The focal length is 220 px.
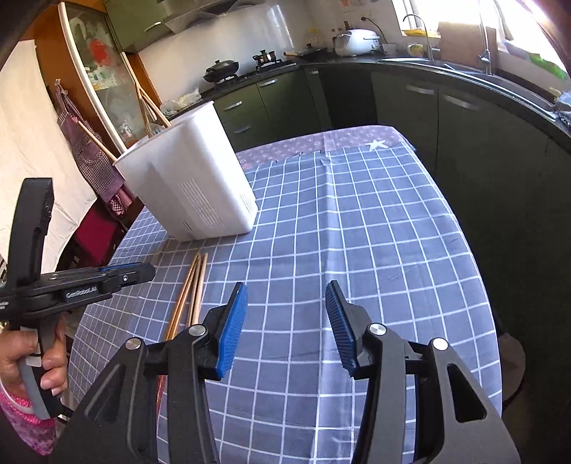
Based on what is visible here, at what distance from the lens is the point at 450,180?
24.15 inches

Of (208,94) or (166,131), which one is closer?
(166,131)

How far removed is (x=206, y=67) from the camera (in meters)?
1.532

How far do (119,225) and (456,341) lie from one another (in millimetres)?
1774

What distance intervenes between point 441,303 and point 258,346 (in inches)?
6.35

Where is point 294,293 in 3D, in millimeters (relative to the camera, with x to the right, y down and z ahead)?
(10, 53, 199)

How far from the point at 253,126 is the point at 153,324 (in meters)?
1.713

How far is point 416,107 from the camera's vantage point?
59.9cm

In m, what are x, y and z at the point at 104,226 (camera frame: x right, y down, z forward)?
(-1.180, -0.063, 1.094)

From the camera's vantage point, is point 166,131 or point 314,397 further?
point 166,131

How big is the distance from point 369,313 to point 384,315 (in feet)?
0.042

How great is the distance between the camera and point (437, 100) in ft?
1.568

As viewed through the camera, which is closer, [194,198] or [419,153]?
[194,198]

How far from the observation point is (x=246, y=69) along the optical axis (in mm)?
1643

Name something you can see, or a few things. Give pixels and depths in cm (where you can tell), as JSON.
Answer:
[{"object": "rice cooker", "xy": [357, 41]}, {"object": "sink tap", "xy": [485, 39]}, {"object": "wok", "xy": [221, 67], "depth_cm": 133.0}]

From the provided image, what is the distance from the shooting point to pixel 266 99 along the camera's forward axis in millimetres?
1482

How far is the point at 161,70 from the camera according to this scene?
140.6 centimetres

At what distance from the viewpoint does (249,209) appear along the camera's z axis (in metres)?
0.268
